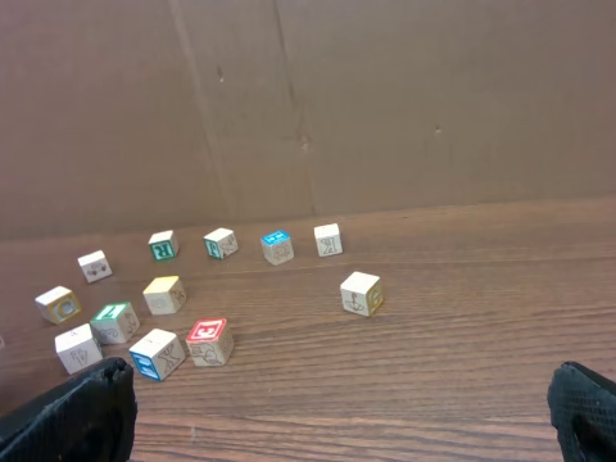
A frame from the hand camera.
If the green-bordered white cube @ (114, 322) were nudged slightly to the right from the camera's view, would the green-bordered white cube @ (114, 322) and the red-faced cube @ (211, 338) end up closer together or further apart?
closer together
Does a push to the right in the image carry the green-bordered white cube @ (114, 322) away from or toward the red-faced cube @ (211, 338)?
toward
